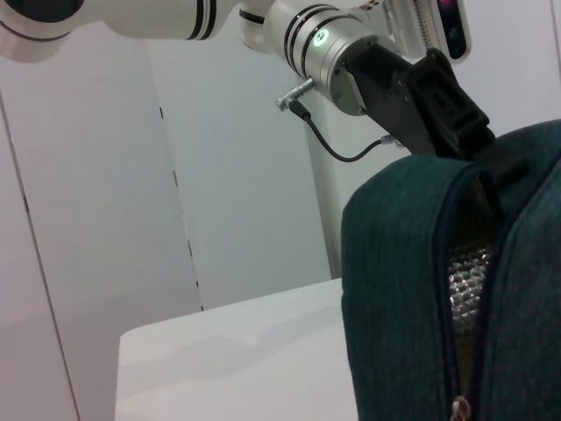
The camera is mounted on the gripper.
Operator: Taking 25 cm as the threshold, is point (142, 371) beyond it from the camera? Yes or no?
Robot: yes
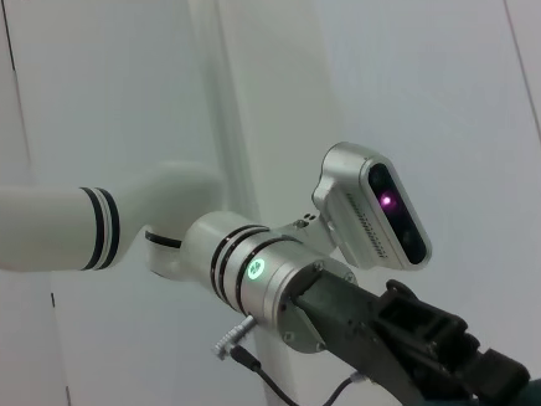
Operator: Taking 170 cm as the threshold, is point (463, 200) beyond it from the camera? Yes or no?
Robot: no
